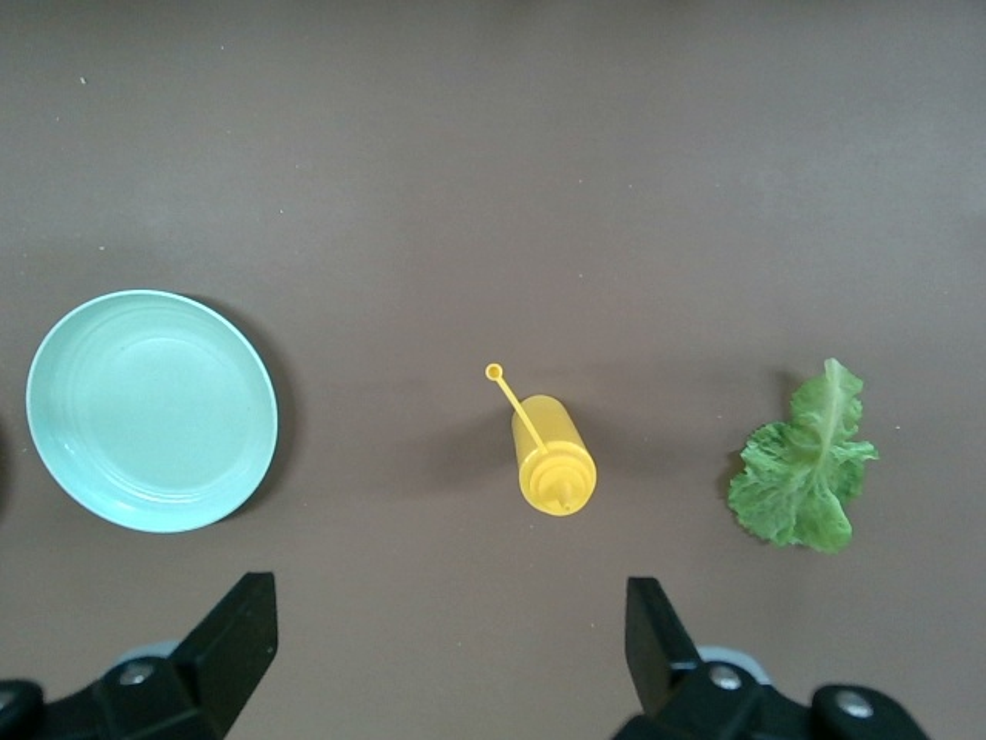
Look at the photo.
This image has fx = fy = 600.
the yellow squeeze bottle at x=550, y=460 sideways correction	right: 45mm
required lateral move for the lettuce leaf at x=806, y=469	right
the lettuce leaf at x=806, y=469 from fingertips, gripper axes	right: 270mm; down: 58mm; forward: 320mm
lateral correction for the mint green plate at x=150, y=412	left
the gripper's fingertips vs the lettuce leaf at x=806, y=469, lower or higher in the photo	lower
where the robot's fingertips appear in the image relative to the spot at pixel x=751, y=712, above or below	above
